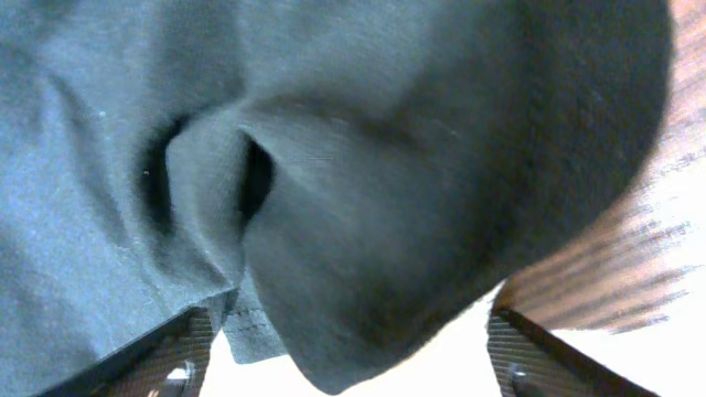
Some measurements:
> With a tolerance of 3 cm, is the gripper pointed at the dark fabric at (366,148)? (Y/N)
N
